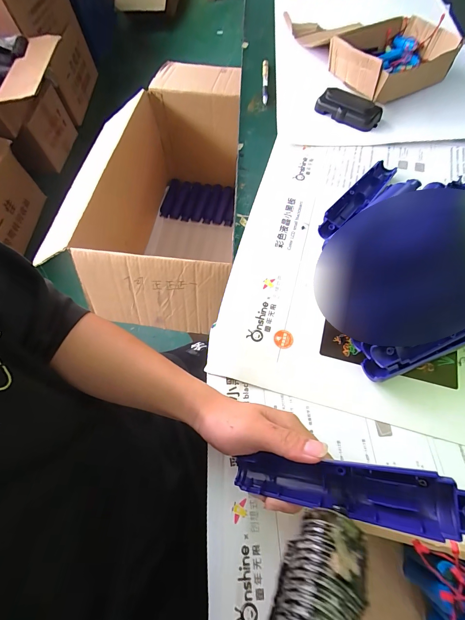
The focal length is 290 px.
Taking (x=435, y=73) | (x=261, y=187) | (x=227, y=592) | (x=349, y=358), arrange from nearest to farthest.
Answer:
(x=227, y=592), (x=349, y=358), (x=261, y=187), (x=435, y=73)

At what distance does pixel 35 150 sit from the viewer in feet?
4.790

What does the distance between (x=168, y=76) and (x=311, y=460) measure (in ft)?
3.780

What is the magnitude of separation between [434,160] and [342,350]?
1.211ft

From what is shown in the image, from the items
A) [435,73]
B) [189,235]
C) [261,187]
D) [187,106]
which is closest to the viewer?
[261,187]

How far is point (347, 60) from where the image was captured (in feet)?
1.704

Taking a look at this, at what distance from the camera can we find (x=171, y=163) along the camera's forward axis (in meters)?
1.000

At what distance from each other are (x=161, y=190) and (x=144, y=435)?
0.921 metres

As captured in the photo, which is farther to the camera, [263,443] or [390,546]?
[390,546]

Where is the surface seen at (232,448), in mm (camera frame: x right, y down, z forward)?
(0, 109, 232)

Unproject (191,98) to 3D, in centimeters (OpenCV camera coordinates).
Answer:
(-11.5, -58.9, 81.9)

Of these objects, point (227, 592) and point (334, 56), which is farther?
point (334, 56)

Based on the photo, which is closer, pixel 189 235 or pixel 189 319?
pixel 189 319

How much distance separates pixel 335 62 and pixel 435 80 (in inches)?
7.17

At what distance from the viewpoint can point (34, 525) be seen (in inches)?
9.68

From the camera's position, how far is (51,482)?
0.859 feet

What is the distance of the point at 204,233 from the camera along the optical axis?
1005mm

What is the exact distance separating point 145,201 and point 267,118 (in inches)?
27.36

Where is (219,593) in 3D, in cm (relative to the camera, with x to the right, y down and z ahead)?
(-1.1, 24.0, 24.9)

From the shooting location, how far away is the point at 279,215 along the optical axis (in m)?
0.418

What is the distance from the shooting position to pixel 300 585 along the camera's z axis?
0.482 ft

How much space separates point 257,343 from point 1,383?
0.782 ft

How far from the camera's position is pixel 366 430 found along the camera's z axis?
30.2cm
